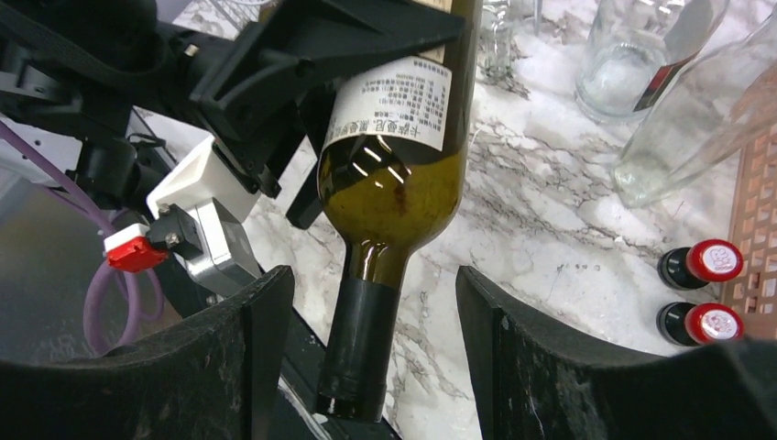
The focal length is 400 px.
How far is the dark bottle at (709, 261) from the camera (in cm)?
35.2
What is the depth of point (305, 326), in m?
0.479
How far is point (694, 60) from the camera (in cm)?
25.3
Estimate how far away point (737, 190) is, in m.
0.389
